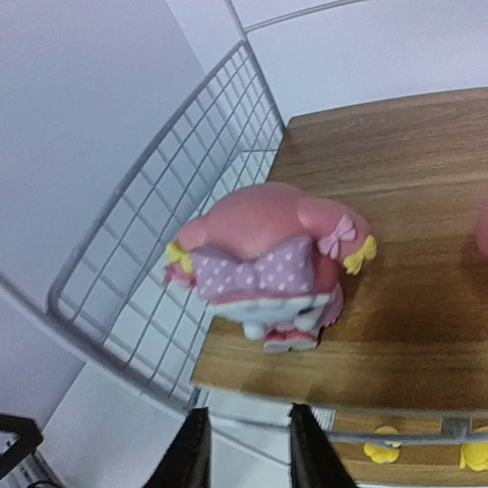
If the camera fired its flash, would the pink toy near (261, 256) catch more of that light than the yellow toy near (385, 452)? yes
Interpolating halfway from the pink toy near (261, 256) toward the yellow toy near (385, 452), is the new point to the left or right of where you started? right
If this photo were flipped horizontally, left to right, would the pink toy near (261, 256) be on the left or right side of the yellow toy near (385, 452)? right
